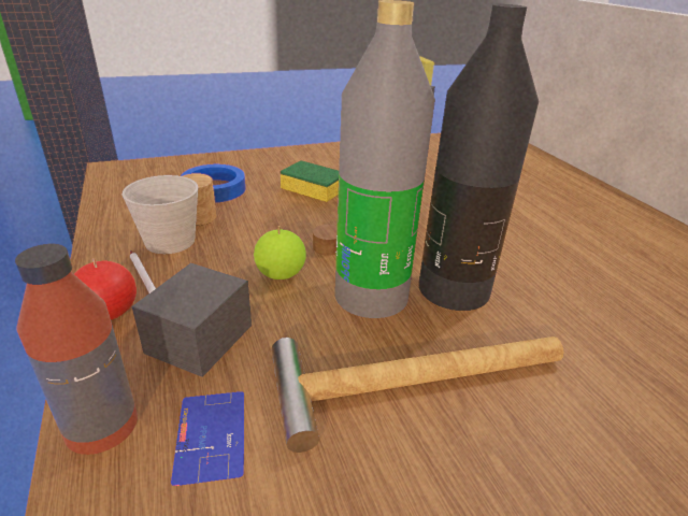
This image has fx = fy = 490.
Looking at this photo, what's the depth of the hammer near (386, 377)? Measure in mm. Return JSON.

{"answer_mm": 441}

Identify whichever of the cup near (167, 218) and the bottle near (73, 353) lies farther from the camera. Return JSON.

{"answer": "cup"}

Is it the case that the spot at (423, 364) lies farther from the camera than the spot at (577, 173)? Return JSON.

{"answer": false}

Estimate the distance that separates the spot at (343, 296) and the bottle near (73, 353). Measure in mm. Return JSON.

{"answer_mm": 282}

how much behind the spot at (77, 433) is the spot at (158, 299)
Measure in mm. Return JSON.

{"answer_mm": 86}

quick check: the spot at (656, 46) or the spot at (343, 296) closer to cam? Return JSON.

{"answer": "spot at (343, 296)"}

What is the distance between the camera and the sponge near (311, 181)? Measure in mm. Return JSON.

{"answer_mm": 779}

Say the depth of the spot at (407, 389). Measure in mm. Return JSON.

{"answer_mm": 457}

